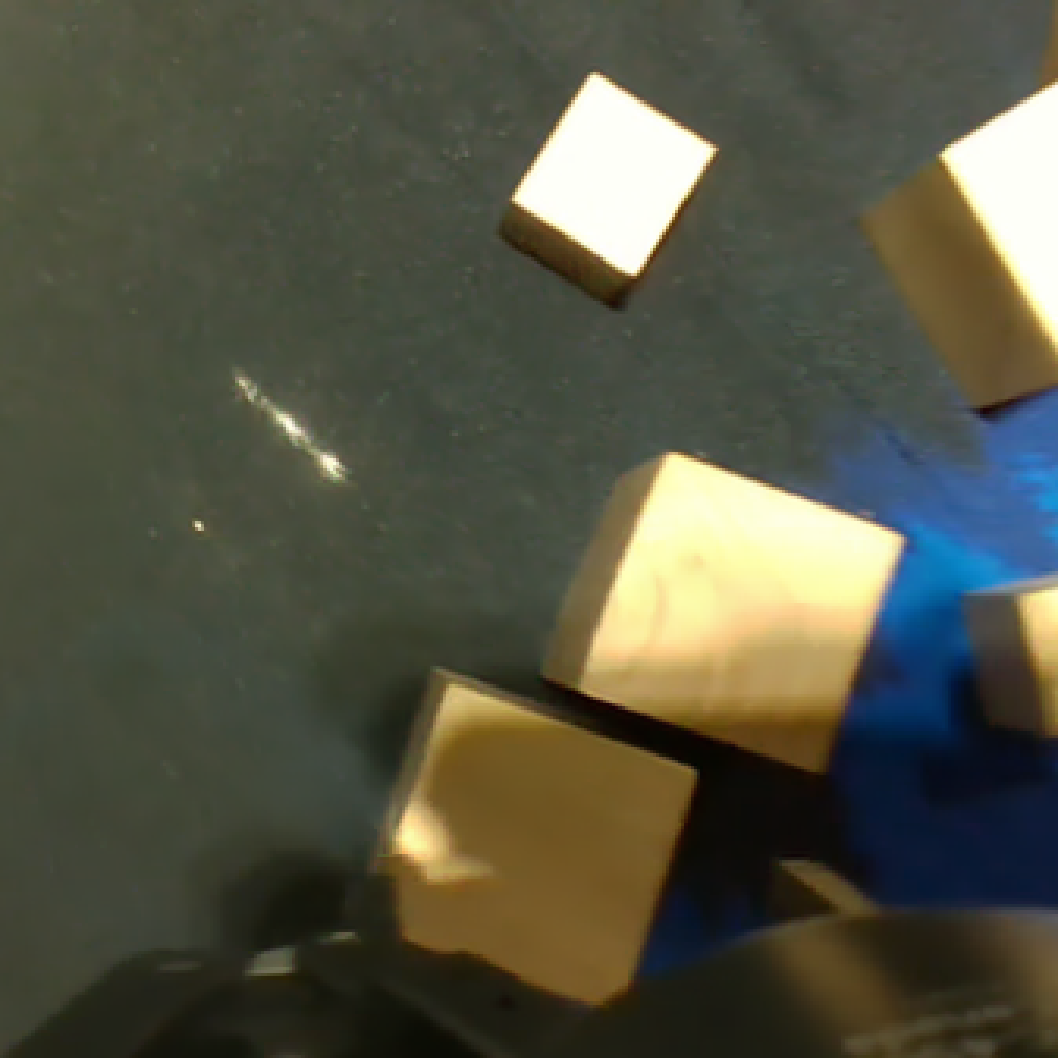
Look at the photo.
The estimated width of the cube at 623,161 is 3.0cm.
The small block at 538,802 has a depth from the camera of 26.7cm.
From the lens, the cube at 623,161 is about 28.8cm away.
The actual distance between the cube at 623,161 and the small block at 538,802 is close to 13.0cm.
